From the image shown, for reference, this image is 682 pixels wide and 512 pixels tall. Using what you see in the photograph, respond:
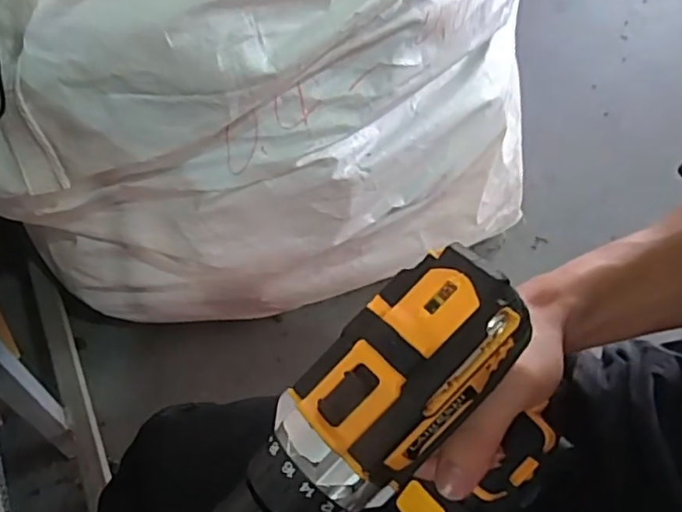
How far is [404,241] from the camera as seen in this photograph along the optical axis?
114.1cm

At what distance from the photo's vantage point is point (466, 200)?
1.117m

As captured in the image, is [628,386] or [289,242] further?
[289,242]

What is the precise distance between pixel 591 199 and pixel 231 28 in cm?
104.4

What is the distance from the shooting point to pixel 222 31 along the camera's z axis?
2.046ft

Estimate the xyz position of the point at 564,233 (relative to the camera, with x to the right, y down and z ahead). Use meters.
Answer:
(0.466, -0.044, 1.370)

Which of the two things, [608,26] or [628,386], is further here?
[608,26]

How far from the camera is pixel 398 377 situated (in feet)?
0.813

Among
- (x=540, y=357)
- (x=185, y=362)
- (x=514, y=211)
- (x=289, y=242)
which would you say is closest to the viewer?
(x=540, y=357)

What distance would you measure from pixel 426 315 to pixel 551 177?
127.6 centimetres

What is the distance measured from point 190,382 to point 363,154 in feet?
1.837

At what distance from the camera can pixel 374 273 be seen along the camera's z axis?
1.162 metres

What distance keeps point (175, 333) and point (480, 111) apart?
672 mm

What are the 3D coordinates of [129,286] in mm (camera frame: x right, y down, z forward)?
(-362, 53, 998)

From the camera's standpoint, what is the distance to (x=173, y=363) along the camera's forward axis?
1127 millimetres

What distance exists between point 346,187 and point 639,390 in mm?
487

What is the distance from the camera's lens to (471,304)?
25.1 centimetres

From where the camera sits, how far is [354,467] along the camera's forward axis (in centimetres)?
24.2

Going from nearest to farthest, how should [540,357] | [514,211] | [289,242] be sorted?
[540,357], [289,242], [514,211]

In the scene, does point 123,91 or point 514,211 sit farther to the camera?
point 514,211

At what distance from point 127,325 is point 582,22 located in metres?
1.437

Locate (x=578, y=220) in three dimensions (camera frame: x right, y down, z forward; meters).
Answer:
(0.502, -0.072, 1.395)

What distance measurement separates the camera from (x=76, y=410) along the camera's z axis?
3.130 feet
